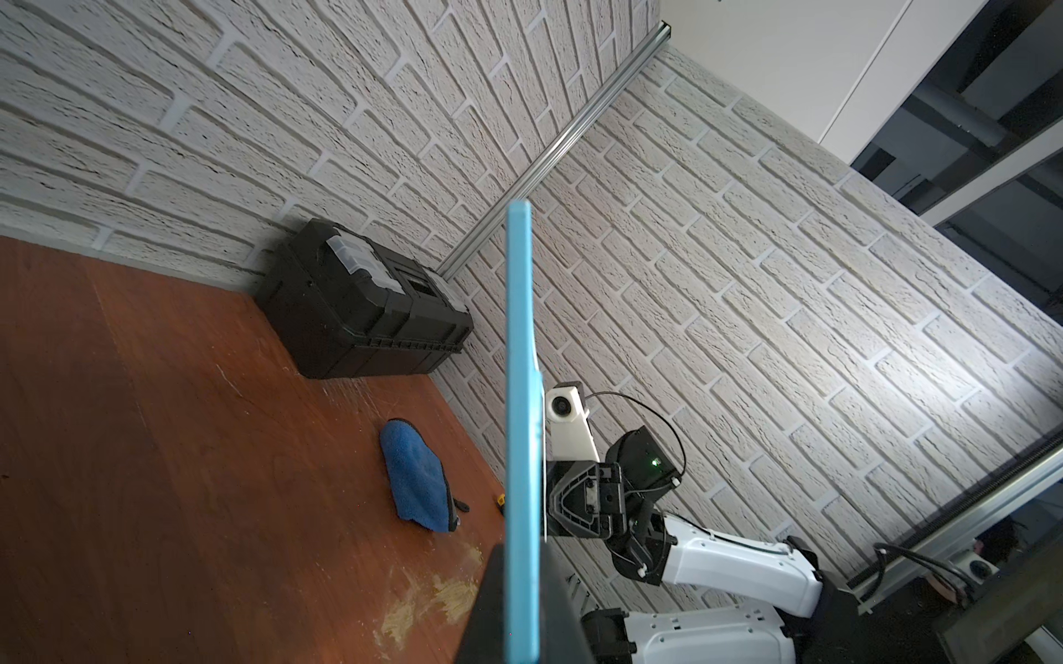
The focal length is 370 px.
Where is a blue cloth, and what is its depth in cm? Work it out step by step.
Pixel: (415, 472)
Edges: (382, 428), (446, 532)
Size in the image = sqrt((446 - 382)**2 + (532 - 428)**2) = 122 px
Physical size ~ 18.0 cm
Distance from the camera = focal length * physical size / size in the image = 370 * 18.0 / 122 = 54.6 cm
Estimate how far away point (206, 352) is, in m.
0.470
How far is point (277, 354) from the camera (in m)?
0.561
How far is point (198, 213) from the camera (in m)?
0.511
